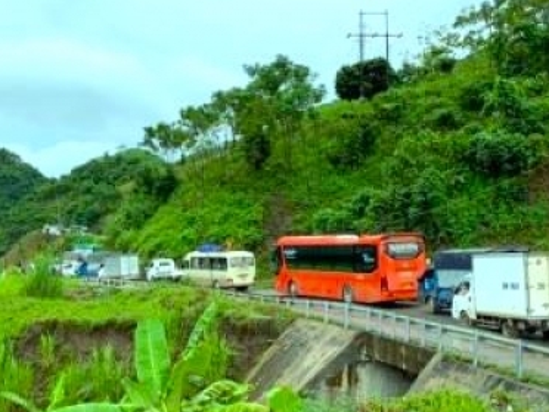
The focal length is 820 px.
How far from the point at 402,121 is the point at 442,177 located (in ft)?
42.0

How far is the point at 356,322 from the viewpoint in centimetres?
2170

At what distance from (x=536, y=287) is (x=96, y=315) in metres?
13.3

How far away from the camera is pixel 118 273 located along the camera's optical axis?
5460 centimetres

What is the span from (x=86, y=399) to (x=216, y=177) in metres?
45.0

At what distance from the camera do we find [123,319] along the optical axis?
82.5 ft

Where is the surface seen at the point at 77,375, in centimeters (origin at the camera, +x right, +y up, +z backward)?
(-410, -353, -1687)

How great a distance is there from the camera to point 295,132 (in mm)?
59659

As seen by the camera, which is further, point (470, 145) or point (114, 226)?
point (114, 226)

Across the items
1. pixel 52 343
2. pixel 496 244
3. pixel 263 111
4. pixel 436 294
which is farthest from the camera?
pixel 263 111

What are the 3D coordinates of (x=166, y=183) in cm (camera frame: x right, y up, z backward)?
(-864, 176, -6514)

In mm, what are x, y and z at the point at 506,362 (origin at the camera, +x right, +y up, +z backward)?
(4491, -3034, -16196)

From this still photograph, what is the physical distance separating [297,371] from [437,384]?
501 cm

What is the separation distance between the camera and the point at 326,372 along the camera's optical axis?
19.7 meters

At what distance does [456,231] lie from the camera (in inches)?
1639

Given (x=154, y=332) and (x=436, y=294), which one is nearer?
(x=154, y=332)

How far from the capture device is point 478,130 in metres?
46.7

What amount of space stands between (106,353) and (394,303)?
1816cm

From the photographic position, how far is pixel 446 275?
30105 mm

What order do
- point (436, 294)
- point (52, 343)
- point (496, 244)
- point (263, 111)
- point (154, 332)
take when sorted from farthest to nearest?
point (263, 111)
point (496, 244)
point (436, 294)
point (52, 343)
point (154, 332)

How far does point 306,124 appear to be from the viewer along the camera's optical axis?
60246 mm

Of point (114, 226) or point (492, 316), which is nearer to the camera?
point (492, 316)

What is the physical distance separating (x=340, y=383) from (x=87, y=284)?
717 inches
